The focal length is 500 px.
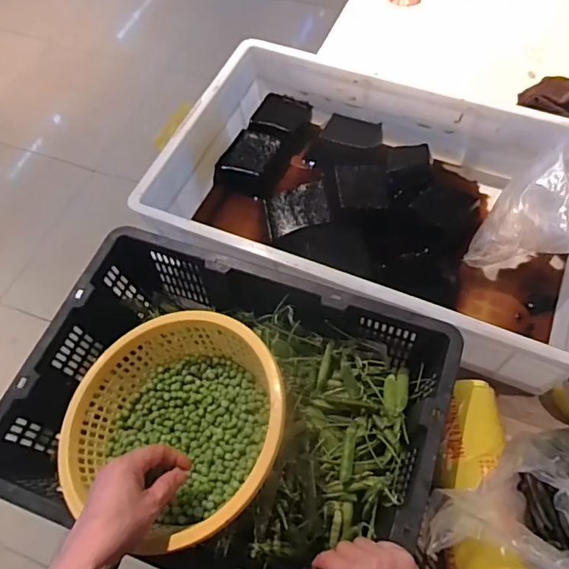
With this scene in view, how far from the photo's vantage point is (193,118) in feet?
2.583

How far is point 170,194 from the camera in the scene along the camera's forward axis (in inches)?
30.73

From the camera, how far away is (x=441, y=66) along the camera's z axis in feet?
2.936

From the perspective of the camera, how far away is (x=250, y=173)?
0.844m

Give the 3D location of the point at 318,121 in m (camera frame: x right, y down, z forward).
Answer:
(0.066, -0.309, 0.941)

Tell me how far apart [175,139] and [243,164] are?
0.427ft

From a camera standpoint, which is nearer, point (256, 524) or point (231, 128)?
point (256, 524)

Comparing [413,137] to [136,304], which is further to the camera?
[413,137]

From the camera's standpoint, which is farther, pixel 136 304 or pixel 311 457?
pixel 136 304

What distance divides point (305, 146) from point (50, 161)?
3.775 ft

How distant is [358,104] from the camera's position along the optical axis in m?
0.847

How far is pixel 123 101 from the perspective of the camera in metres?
1.917

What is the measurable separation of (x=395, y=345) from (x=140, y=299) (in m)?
0.380

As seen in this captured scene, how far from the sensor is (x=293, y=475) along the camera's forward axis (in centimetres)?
58.5

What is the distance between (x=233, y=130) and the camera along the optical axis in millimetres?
878

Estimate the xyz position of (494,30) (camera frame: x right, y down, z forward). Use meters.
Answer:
(0.403, -0.487, 0.934)

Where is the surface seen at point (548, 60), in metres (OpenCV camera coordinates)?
(0.479, -0.407, 0.879)

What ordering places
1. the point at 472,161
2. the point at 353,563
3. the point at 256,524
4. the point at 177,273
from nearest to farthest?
1. the point at 353,563
2. the point at 256,524
3. the point at 177,273
4. the point at 472,161

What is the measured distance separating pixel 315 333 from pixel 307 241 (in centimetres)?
16.8

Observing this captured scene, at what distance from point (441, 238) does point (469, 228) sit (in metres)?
0.055

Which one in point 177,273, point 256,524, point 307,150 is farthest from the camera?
point 307,150

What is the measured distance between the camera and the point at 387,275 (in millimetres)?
745

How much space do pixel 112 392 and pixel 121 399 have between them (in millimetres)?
15
